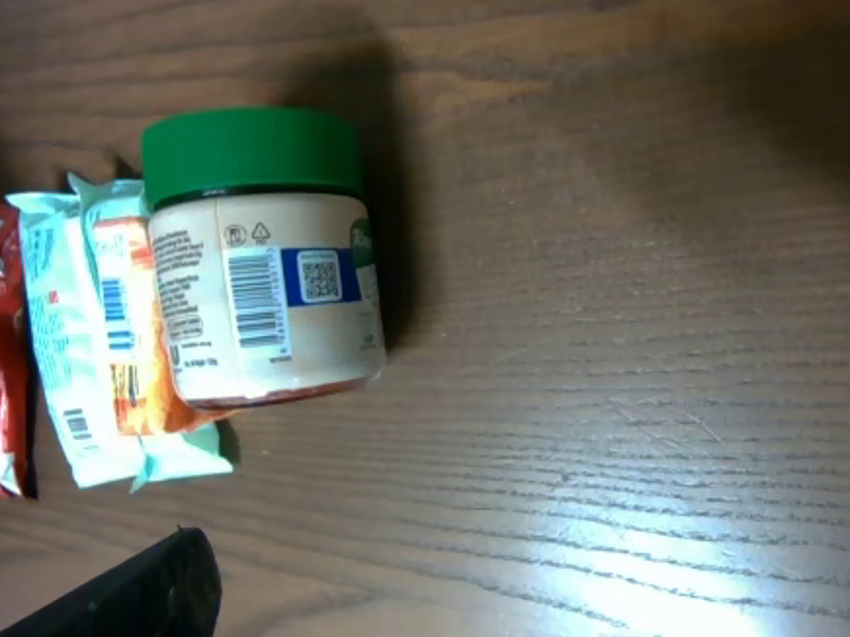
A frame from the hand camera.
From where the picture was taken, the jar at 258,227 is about 18.0 cm away.
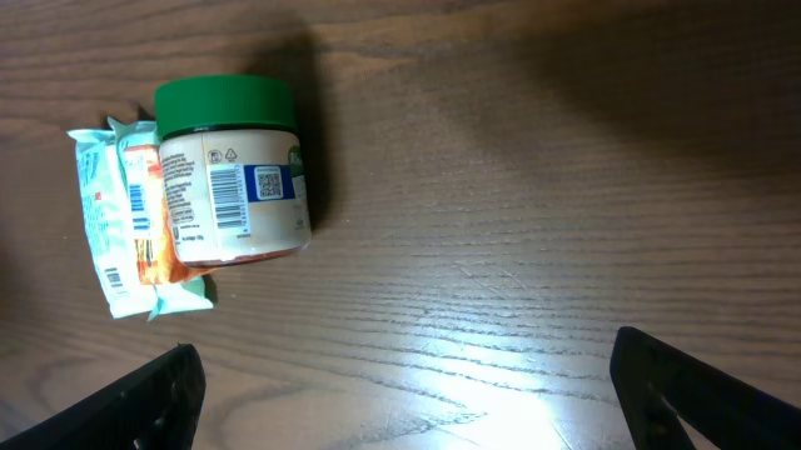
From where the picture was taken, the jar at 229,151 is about 18.0 cm away.
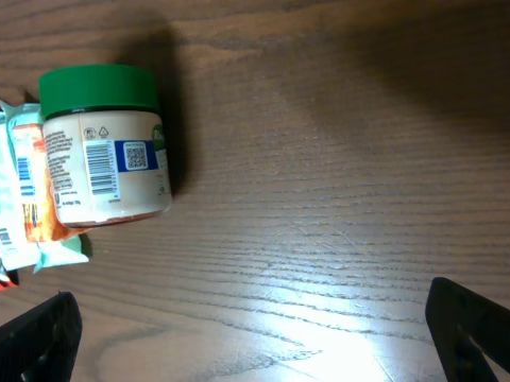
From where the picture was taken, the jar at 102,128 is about 18.0 cm away.
